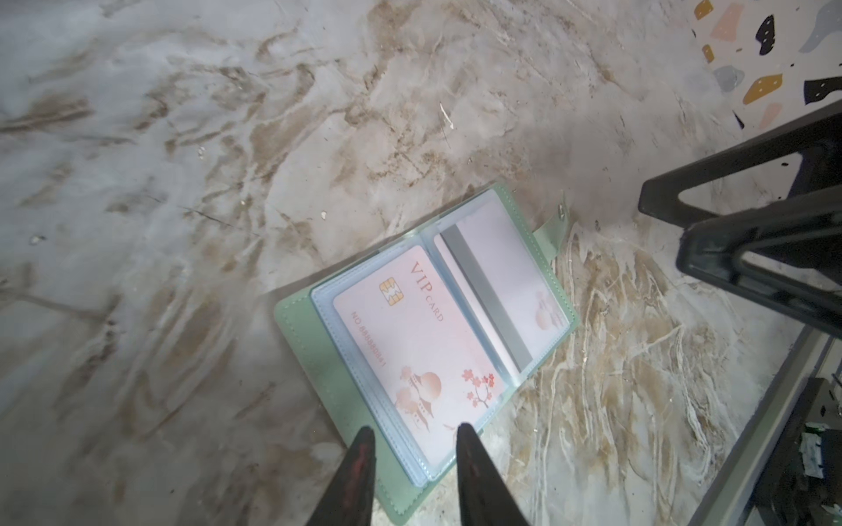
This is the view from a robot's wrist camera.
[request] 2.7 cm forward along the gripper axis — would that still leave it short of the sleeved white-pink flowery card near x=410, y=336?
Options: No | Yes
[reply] Yes
